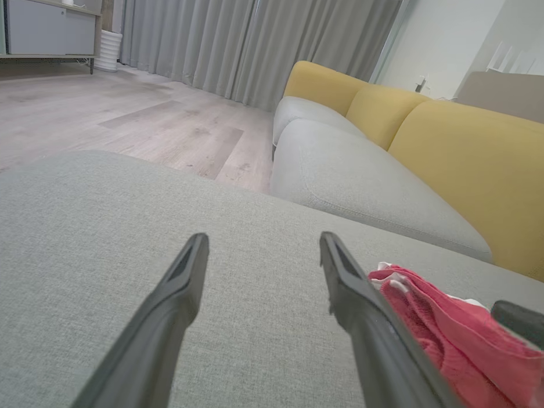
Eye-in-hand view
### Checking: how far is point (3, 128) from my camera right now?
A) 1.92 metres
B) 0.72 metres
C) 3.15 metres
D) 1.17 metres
D

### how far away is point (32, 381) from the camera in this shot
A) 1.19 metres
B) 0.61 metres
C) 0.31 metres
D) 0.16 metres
D

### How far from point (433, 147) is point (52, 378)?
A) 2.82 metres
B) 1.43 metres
B

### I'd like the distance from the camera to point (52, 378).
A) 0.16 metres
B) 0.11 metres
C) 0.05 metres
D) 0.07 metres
A

